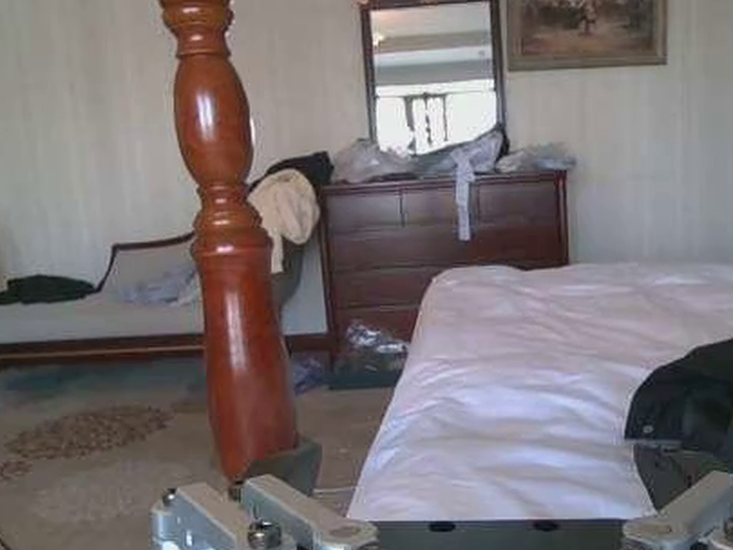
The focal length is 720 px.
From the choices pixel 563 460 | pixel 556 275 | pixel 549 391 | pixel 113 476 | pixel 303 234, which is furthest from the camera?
pixel 303 234

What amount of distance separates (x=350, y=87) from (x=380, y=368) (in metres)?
1.528

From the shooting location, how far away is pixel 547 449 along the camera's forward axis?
642 millimetres

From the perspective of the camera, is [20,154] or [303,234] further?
[20,154]

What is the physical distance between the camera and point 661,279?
157.9cm

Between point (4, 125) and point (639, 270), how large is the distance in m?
3.634

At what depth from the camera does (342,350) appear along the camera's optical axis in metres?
3.345

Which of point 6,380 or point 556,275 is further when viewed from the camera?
point 6,380

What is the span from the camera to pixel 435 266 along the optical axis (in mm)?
3355

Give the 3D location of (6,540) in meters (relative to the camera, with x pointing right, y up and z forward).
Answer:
(-0.966, -0.718, 2.002)

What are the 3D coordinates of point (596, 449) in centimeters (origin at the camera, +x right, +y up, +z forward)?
(21.6, -16.4, 64.6)

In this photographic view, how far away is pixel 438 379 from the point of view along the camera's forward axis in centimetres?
92.2

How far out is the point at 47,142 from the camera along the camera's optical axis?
4060 millimetres

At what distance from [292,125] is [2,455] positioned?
2.076 m

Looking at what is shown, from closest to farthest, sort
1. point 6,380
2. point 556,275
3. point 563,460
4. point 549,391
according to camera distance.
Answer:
point 563,460
point 549,391
point 556,275
point 6,380

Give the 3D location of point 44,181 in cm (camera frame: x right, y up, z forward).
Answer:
(-174.4, 50.6, 409.2)

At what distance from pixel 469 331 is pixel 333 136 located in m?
2.837

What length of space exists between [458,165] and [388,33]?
0.896 meters

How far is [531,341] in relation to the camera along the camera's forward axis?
1068 mm

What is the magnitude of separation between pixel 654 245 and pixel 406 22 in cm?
174.7

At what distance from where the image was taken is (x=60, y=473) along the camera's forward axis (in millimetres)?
2476

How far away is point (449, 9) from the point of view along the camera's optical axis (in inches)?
142.70
